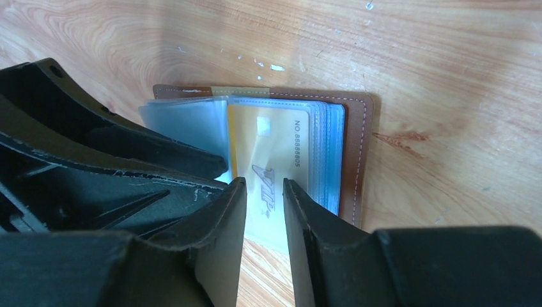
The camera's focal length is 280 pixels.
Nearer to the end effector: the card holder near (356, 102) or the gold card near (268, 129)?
The gold card
